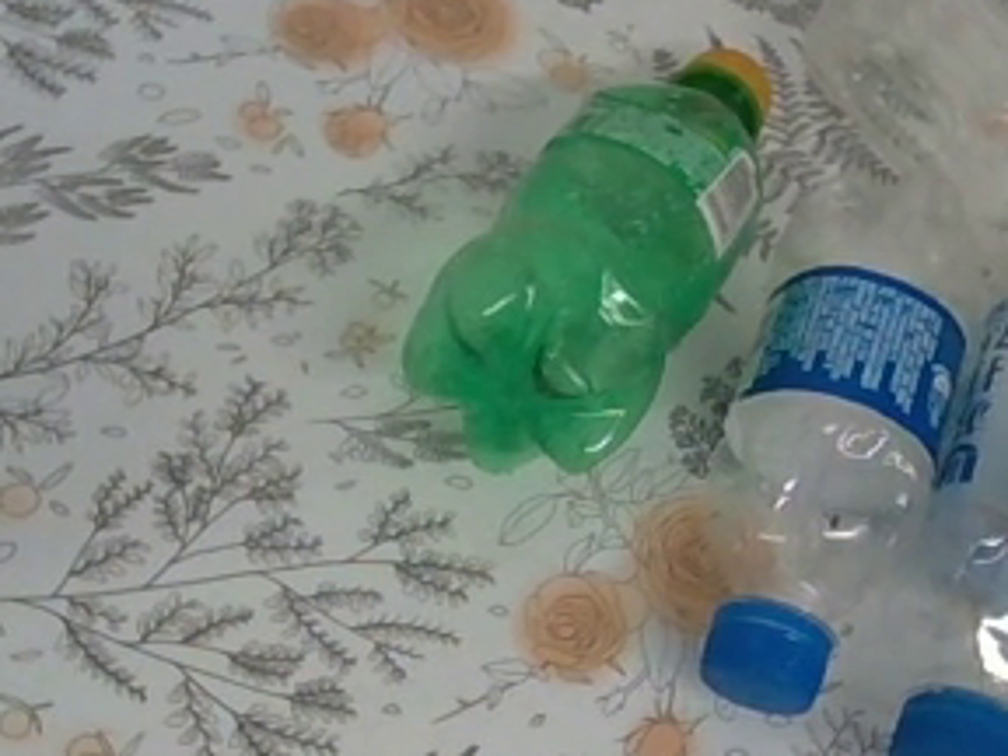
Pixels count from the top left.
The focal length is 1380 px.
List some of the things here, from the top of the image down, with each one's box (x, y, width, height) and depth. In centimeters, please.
1. green plastic bottle: [406, 49, 364, 423], 32.0 cm
2. clear plastic bottle: [700, 178, 273, 536], 34.7 cm

